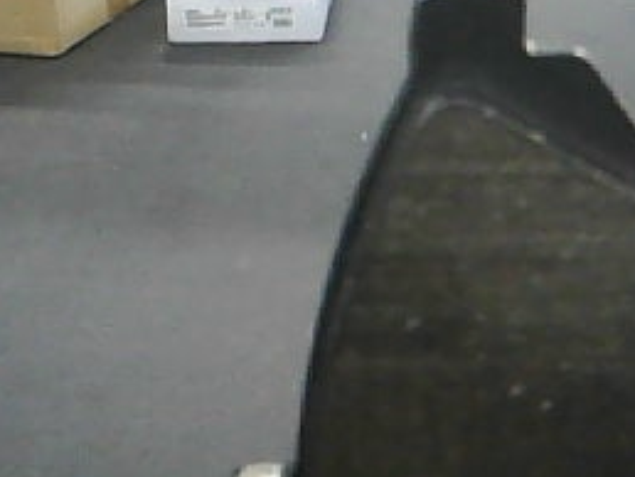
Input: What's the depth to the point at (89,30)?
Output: About 114.9 cm from the camera.
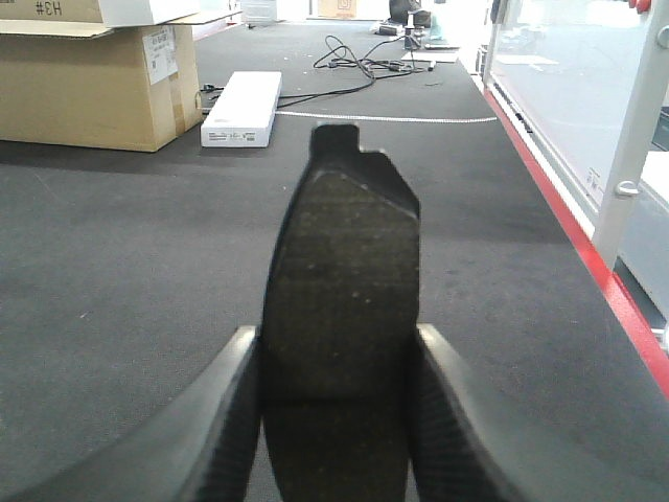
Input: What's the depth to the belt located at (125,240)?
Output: About 74.5 cm from the camera.
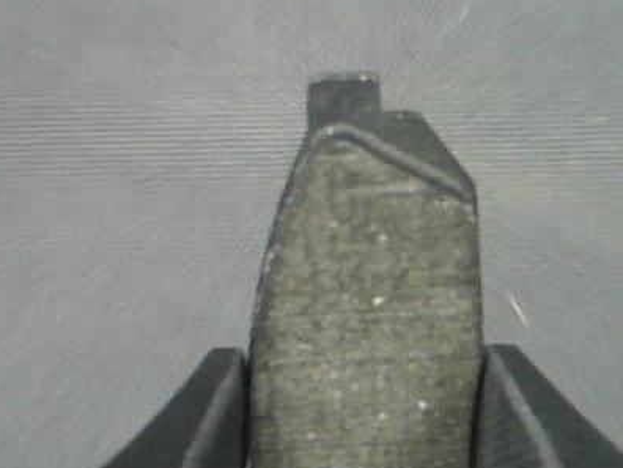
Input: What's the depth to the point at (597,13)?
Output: About 28.1 cm from the camera.
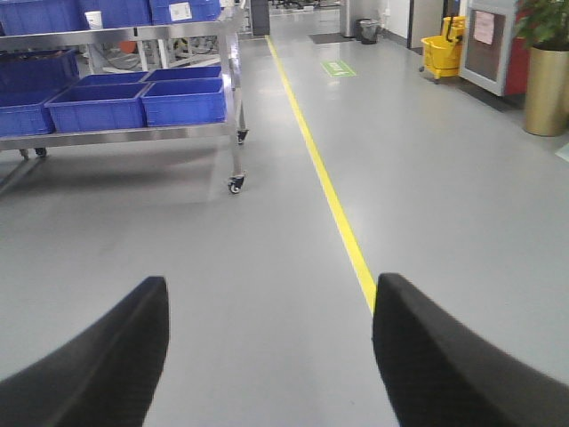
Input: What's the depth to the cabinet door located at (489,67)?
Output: About 332.7 cm from the camera.
